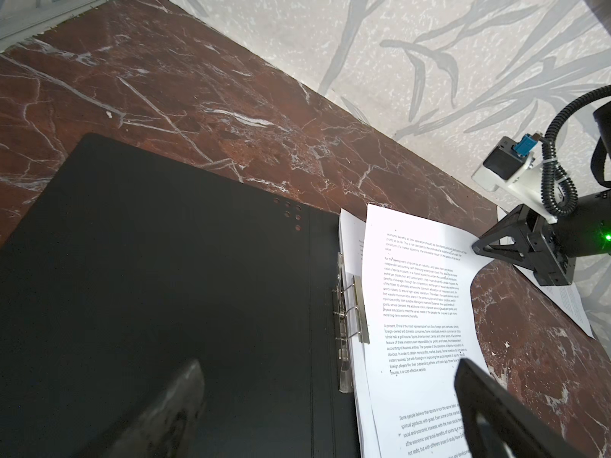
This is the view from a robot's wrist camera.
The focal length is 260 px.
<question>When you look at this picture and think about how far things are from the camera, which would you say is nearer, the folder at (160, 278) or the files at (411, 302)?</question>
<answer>folder</answer>
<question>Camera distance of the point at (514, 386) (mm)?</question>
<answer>346</answer>
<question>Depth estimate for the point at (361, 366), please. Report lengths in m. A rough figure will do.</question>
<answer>0.26</answer>
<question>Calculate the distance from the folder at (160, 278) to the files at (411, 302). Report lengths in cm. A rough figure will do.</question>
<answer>29</answer>
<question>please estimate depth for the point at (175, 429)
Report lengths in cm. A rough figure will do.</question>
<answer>9</answer>
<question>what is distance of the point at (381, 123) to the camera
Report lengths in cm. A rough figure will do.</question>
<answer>59</answer>
